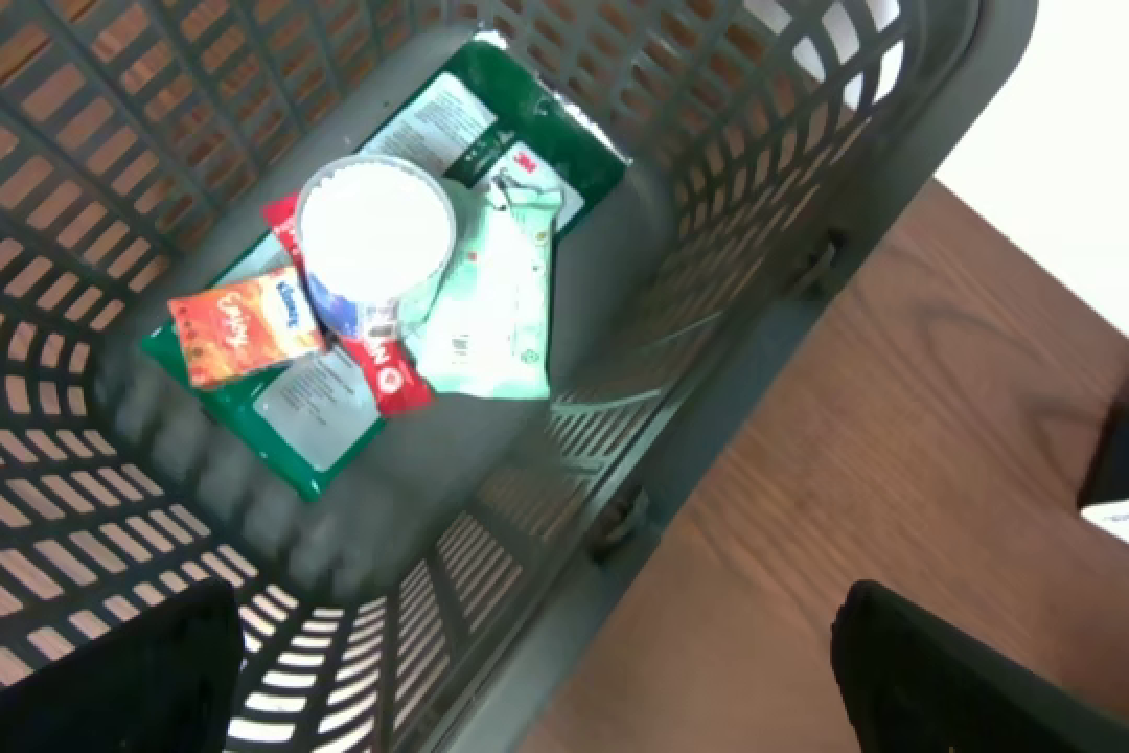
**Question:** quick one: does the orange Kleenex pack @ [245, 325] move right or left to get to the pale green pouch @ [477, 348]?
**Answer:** Right

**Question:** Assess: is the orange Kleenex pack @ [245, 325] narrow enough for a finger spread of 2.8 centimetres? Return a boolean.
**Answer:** False

